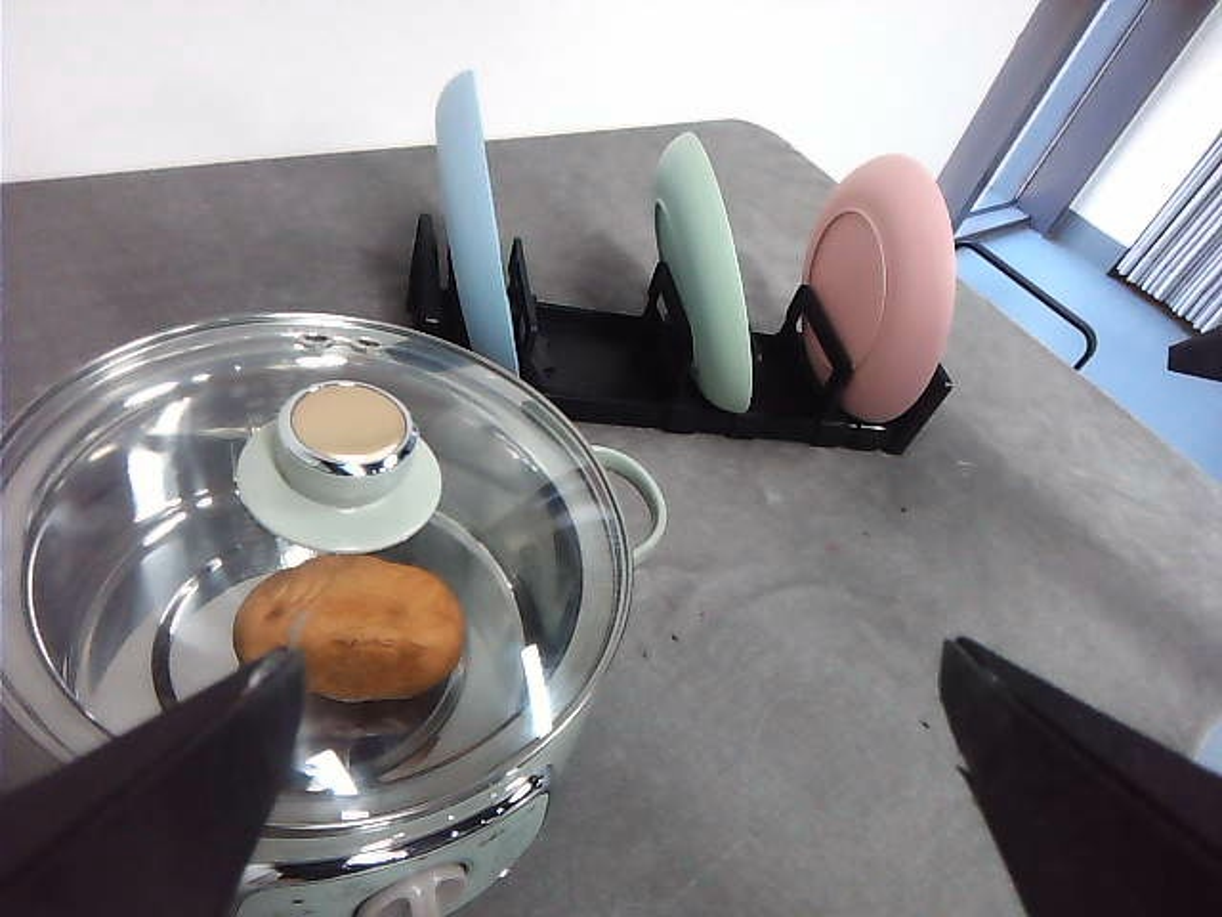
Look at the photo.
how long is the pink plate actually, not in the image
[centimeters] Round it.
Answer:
17 centimetres.
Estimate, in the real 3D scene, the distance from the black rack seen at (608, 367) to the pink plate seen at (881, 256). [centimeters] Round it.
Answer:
22 centimetres.
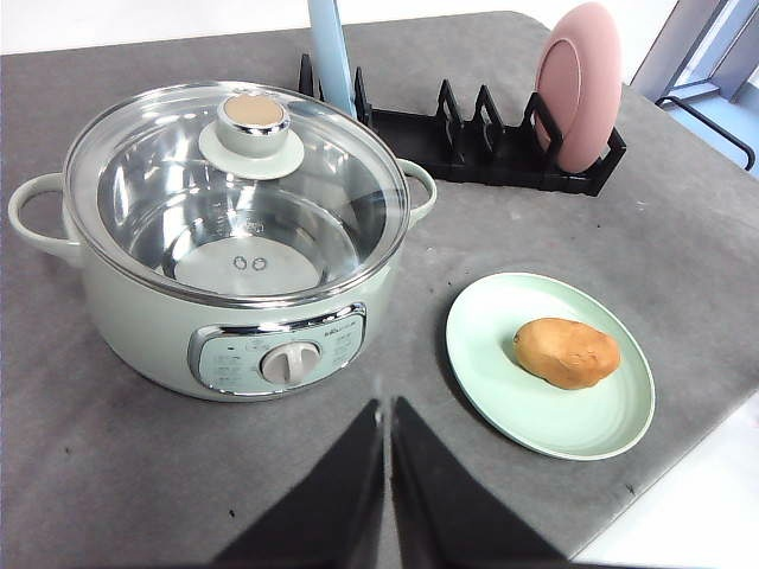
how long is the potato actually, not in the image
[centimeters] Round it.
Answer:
9 centimetres.
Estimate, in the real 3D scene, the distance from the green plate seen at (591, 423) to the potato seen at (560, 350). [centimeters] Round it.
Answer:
7 centimetres.
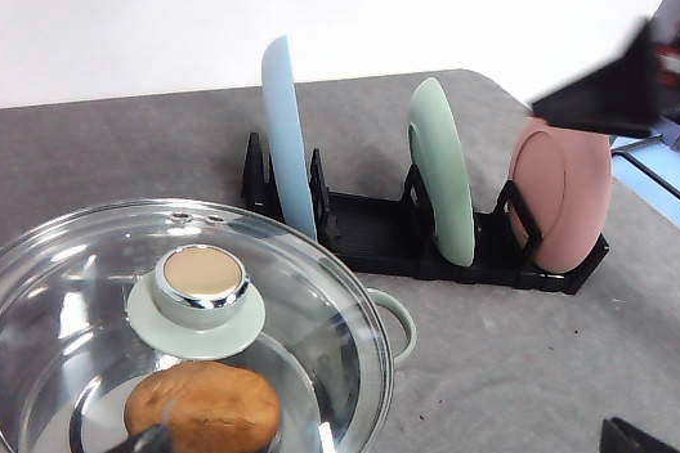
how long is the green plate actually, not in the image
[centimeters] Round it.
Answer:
20 centimetres.
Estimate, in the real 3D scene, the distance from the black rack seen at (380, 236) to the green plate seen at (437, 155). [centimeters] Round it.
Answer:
16 centimetres.
